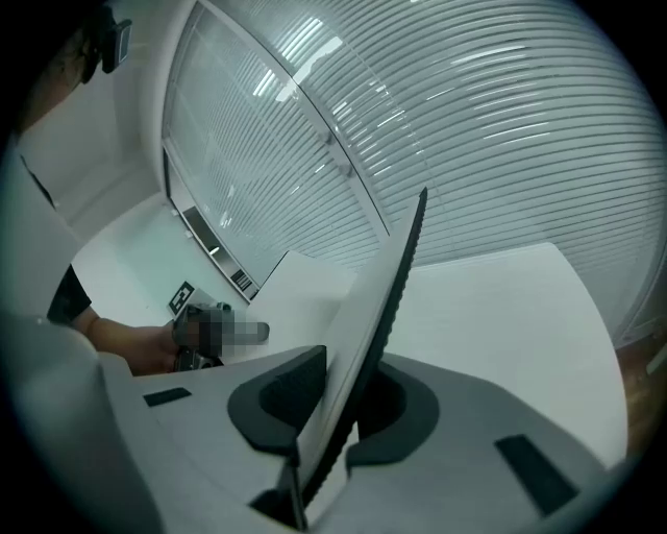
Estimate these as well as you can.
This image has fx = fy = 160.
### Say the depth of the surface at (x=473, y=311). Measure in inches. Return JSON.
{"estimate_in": 10.0}

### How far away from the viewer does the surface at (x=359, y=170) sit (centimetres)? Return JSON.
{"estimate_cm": 40.3}

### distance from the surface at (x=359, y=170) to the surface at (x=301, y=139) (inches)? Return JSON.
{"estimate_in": 8.6}

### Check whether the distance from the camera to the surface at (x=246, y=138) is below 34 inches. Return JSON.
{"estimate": true}

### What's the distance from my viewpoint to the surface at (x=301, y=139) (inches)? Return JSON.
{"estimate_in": 16.4}

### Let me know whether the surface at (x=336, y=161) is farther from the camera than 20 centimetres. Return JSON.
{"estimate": true}

